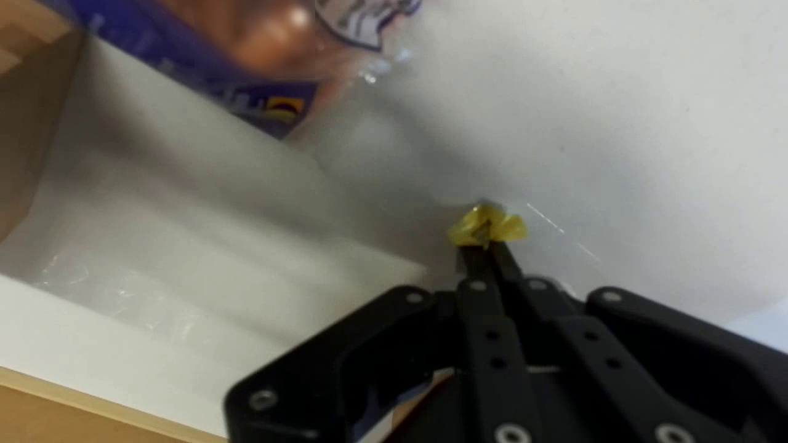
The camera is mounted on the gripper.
the crumpled shiny yellow sachet located at (477, 224) max extent (millimeters)	26
the crumpled shiny yellow sachet located at (477, 224) grip opening (millimeters)	15
depth to the crumpled shiny yellow sachet located at (477, 224) (millimeters)	161
